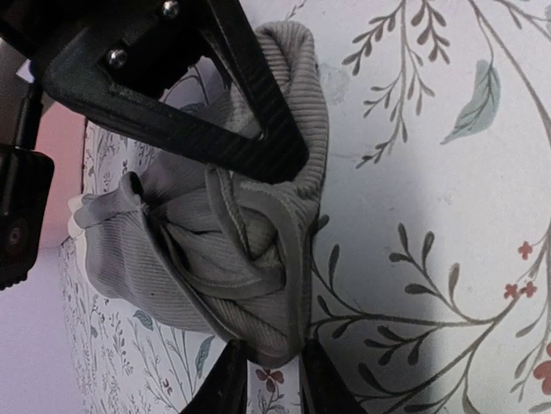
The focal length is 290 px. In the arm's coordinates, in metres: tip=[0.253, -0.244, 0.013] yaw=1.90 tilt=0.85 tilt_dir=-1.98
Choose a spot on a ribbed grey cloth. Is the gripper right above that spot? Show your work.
Ribbed grey cloth: pixel (201, 245)
Spot straight below the gripper: (281, 348)
Error right in the image: about -0.033 m
Error up in the image: about 0.038 m
Image right, in the arm's axes = (cos(yaw), sin(yaw)) = (cos(1.90), sin(1.90)) = (-0.323, 0.946)
Image up, in the arm's axes = (-sin(yaw), cos(yaw)) = (-0.946, -0.323)
Move = error right * image right + error up * image up = -0.033 * (-0.323, 0.946) + 0.038 * (-0.946, -0.323) = (-0.025, -0.043) m
Goal = tip + move = (0.253, -0.244) + (-0.025, -0.043) = (0.228, -0.287) m
Distance to move = sqrt((-0.025)^2 + (-0.043)^2) = 0.050 m
Lined up (within 0.02 m)? 0.050 >= 0.02, so no
